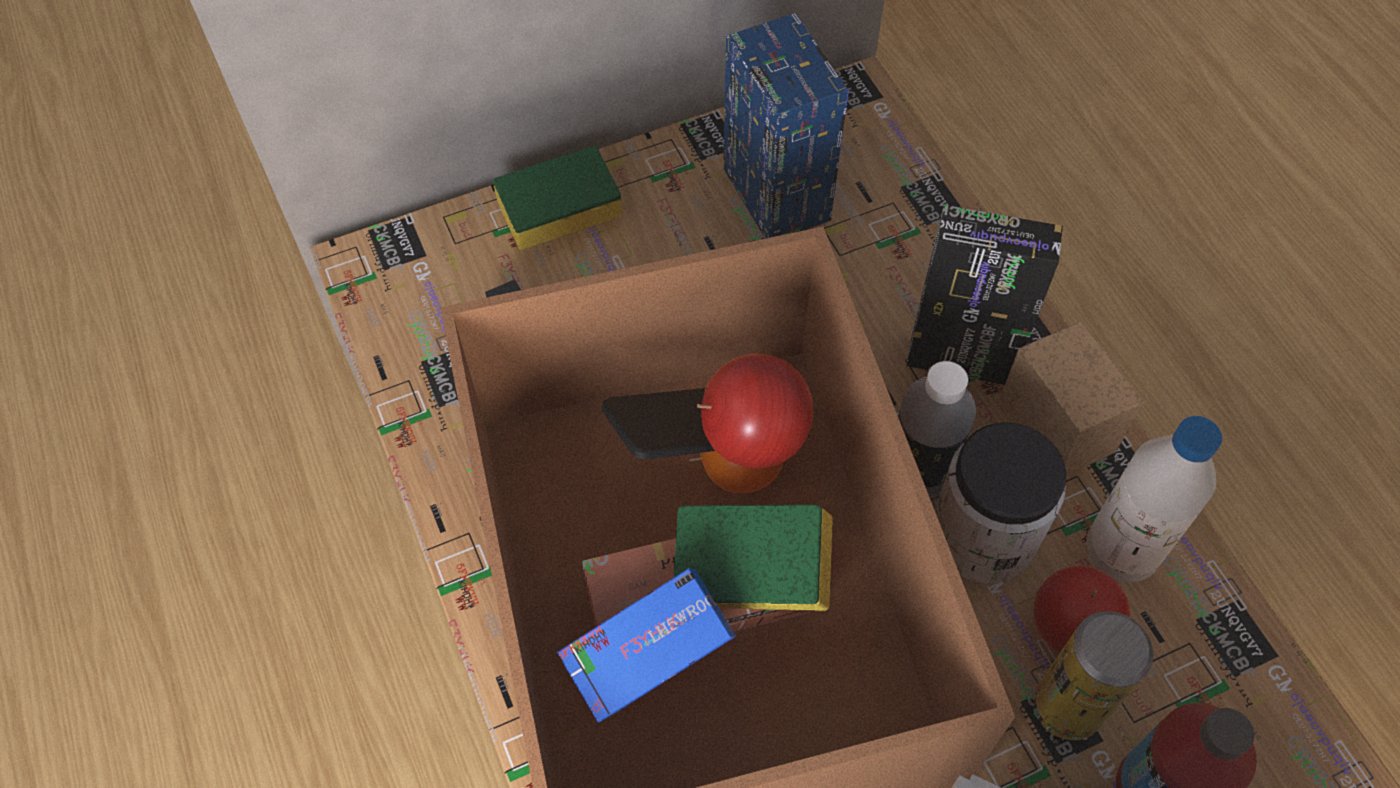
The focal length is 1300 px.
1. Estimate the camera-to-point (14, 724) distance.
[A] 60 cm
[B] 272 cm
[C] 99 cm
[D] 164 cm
[D]
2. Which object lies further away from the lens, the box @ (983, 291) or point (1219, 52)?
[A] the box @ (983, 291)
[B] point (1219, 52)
[B]
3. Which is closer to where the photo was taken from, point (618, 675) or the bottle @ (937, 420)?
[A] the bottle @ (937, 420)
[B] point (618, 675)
[B]
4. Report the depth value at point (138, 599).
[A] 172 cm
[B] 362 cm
[A]
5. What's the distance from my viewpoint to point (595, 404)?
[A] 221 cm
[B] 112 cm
[B]
